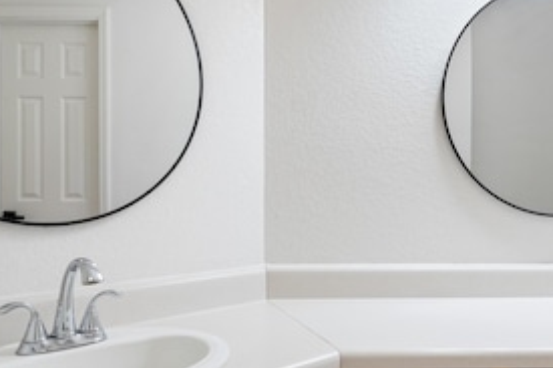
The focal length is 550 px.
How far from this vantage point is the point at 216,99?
5.49 ft

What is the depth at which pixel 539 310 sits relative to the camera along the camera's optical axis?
4.77 ft

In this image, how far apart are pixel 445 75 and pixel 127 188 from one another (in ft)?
3.20

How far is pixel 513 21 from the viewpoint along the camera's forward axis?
64.8 inches

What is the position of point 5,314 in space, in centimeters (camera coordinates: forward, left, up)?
(137, 58, -29)

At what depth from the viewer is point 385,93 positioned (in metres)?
1.71

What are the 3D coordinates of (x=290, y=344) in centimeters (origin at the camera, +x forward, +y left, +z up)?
(127, -4, -36)

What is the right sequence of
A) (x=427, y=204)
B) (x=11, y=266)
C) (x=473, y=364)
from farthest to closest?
(x=427, y=204) → (x=11, y=266) → (x=473, y=364)

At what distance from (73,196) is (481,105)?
3.85 feet

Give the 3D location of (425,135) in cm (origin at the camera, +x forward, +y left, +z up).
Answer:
(169, -48, 15)

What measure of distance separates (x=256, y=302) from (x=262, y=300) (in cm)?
2

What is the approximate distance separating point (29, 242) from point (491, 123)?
4.27 ft

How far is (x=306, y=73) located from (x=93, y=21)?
0.59 meters

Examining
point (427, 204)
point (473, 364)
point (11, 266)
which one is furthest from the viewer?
point (427, 204)

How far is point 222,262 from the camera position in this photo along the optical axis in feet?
5.53

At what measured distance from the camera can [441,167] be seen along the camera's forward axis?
5.53 feet

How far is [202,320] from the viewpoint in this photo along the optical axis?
1.54m

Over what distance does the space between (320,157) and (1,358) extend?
3.10 ft

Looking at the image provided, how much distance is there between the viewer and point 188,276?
162cm

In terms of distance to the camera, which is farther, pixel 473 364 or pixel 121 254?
pixel 121 254

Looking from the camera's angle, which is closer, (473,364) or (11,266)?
(473,364)

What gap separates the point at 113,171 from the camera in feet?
4.97
